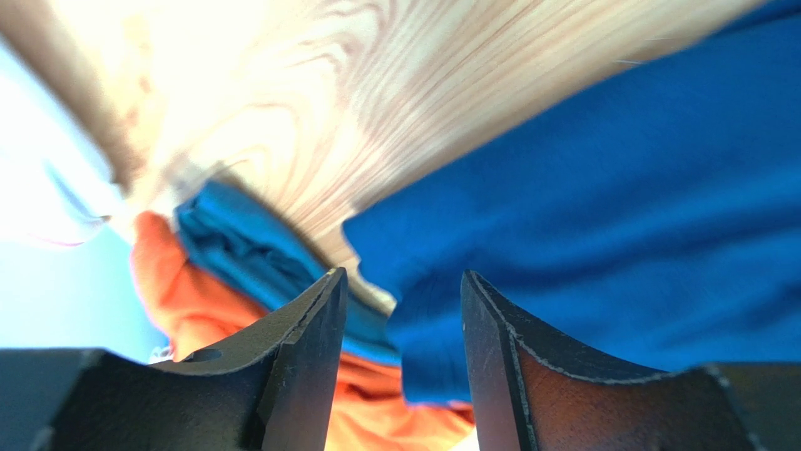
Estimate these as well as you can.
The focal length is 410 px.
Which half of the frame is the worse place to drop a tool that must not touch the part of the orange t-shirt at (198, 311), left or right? left
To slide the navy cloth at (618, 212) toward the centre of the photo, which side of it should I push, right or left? right
